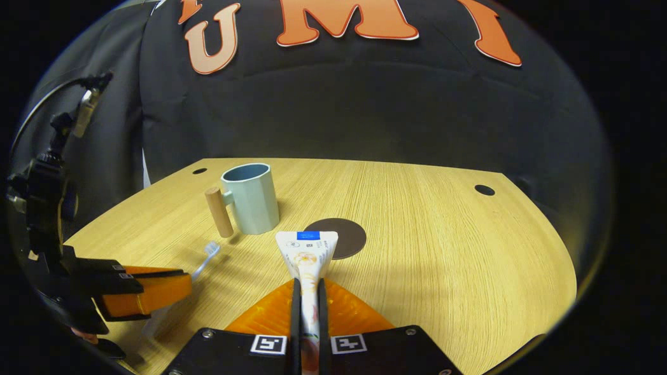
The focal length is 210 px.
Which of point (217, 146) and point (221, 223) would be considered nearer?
point (221, 223)

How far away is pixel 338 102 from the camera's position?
463 millimetres

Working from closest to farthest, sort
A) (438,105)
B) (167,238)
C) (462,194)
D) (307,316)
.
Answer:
(307,316), (167,238), (462,194), (438,105)

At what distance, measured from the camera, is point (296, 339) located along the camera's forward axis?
0.207 feet

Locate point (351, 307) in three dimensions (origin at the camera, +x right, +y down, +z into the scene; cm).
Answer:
(1.2, 7.5, 9.4)

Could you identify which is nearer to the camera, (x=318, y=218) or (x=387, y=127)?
(x=318, y=218)

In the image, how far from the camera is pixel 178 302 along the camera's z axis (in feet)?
0.487

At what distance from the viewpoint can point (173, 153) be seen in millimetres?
670

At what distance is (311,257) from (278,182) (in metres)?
0.326

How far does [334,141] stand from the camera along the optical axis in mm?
528

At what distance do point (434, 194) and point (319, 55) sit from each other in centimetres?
44.1

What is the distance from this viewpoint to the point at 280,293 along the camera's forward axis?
10.7 cm

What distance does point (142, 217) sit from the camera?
31.1 cm

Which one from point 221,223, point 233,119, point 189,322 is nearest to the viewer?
point 189,322

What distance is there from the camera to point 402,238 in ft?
0.857

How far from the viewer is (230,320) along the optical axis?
0.144 metres

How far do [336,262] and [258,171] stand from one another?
0.187 metres

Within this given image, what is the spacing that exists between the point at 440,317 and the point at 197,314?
25.8 centimetres

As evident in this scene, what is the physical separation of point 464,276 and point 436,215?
0.134 m

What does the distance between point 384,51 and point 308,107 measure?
0.258 metres

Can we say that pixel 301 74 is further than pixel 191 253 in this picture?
Yes

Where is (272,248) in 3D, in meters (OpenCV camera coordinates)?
(-0.081, 0.093, 0.252)

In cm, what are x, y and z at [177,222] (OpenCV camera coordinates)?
(-30.1, 7.5, 30.3)
